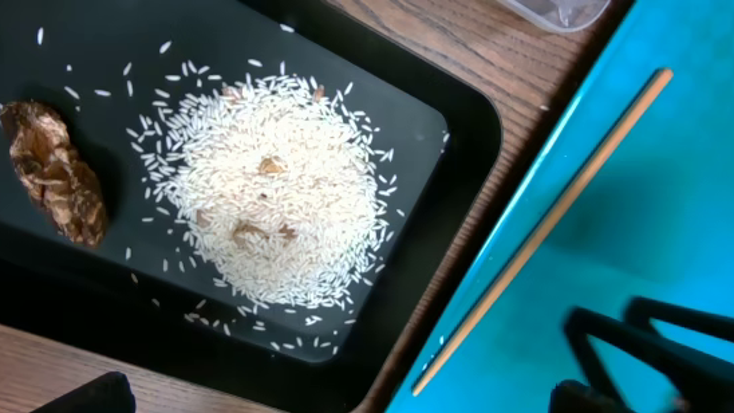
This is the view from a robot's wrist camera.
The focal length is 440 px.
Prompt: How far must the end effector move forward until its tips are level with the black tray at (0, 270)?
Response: 11.8 cm

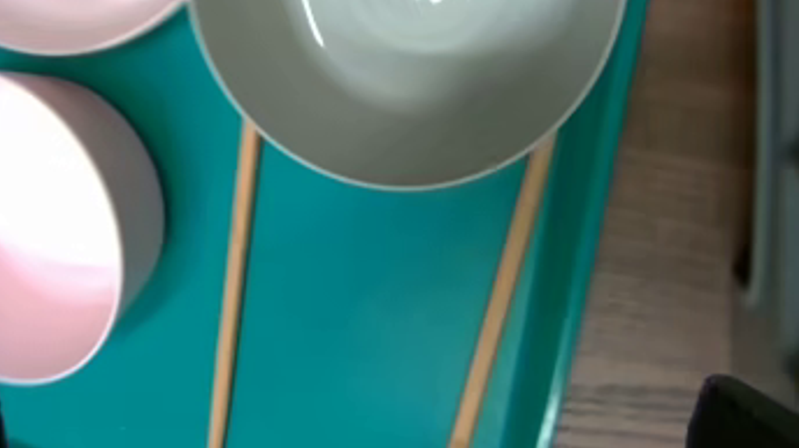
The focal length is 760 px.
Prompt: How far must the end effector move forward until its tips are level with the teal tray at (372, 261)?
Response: 15.5 cm

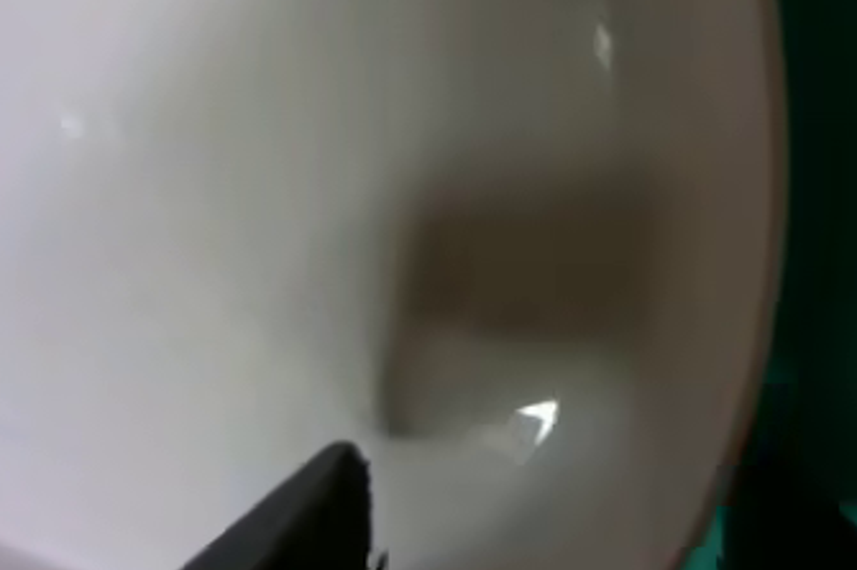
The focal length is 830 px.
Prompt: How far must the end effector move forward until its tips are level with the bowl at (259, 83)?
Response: 1.9 cm

